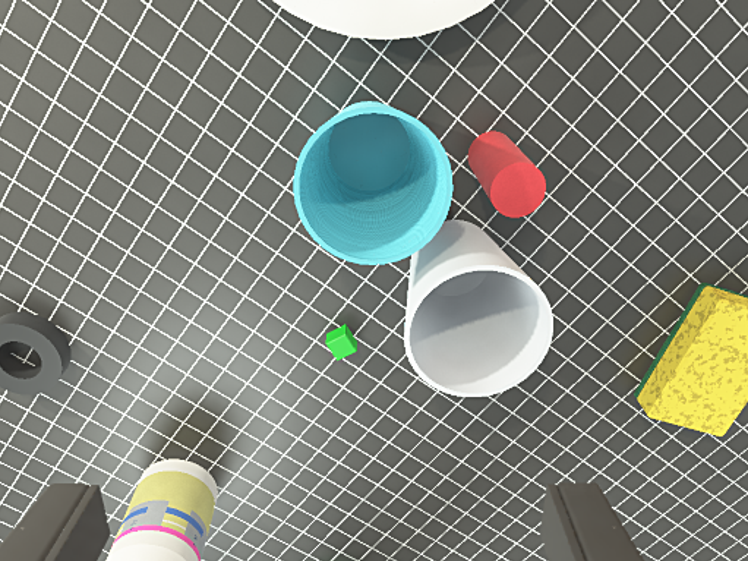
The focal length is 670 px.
[request] Does the cup at pixel (x=473, y=315) appear on the left or right relative to the tool tip? Answer in a sentence.
[reply] With respect to the fingers, the cup at pixel (x=473, y=315) is located on the right.
[request] whats the distance gripper tips -> the block at pixel (x=341, y=342)
A rough figure will do. Answer in a sentence.
[reply] The straight-line distance between the gripper tips and the block at pixel (x=341, y=342) is 15 inches.
[request] How far do I need to slide sideways to line up with the bottle? A rough figure will do. Answer in a sentence.
[reply] Laterally, the bottle lies away from the gripper tips by 6 inches to the left.
[request] In the gripper frame, what's the up/down move from the current aim to the bottle? A rough figure will do. Answer in a sentence.
[reply] The TCP, moving up or down in the tool frame to center on the bottle, needs to go 10 inches down.
[request] distance from fingertips to the cup at pixel (x=372, y=185)? A rough figure will do. Answer in a sentence.
[reply] Right now, the cup at pixel (x=372, y=185) is 14 inches from the gripper tips.
[request] Which way and how far, on each of its three axes, should the hand travel to reach the cylinder? A rough figure will do. Answer in a sentence.
[reply] The gripper-frame move from the fingertips to the cylinder is 3 inches to the right, 0 inches up and 11 inches forward.
[request] How far should the end effector advance along its axis to be level with the bottle? A rough figure will do. Answer in a sentence.
[reply] The forward distance from the fingertips along the tool axis to the bottle is 11 inches.
